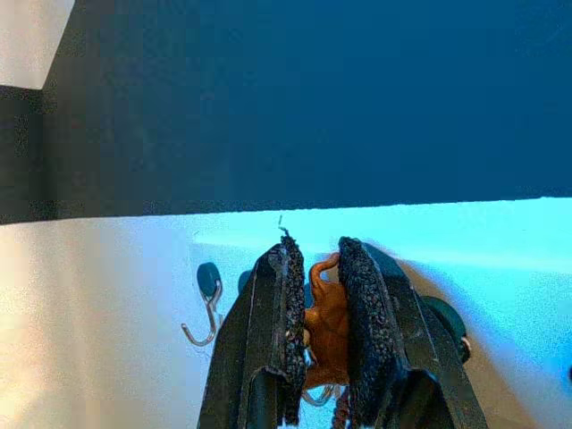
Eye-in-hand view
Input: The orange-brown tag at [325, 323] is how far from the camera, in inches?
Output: 3.7 inches
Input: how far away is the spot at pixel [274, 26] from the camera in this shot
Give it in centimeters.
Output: 13.5 centimeters
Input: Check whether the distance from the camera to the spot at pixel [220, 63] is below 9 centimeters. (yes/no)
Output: No
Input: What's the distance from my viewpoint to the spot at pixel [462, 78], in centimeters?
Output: 8.9 centimeters
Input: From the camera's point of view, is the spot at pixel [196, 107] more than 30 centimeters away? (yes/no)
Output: No
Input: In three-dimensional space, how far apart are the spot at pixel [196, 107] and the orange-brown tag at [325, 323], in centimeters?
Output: 14.1 centimeters
